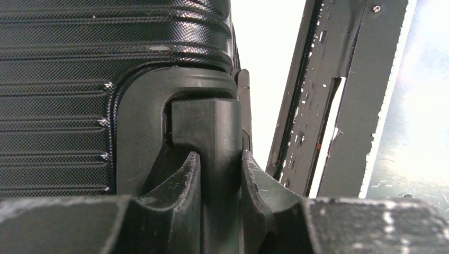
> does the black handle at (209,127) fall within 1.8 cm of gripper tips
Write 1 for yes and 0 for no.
0
